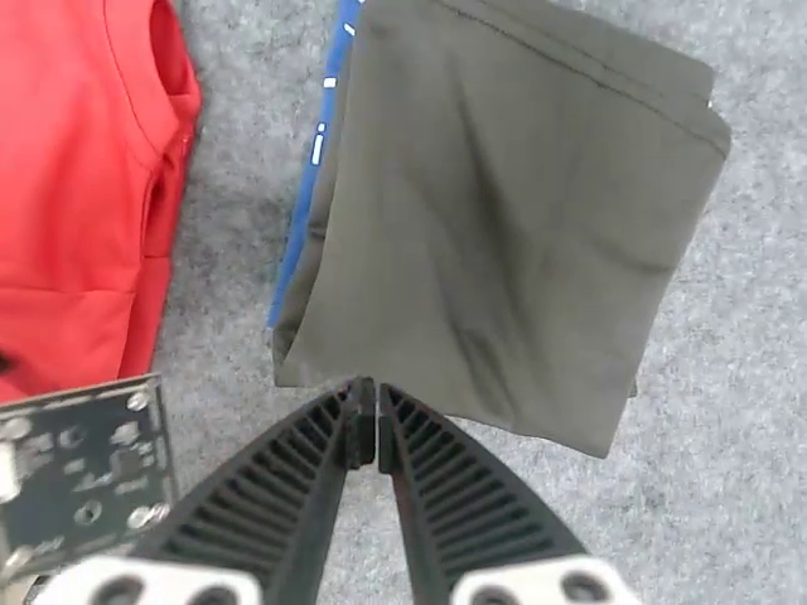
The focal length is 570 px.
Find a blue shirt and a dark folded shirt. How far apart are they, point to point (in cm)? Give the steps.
Blue shirt: at (303, 233), depth ≈ 24.2 cm
Dark folded shirt: at (505, 216), depth ≈ 23.1 cm
Gap in the image plane ≈ 8.4 cm
Depth gap = 24.2 - 23.1 = 1.1 cm
Straight-line distance = √(gap in the image plane² + depth gap²) = √(8.4² + 1.1²) = 8.5 cm
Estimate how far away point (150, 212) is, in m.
0.250
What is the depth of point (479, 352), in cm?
24.7
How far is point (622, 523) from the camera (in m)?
0.332
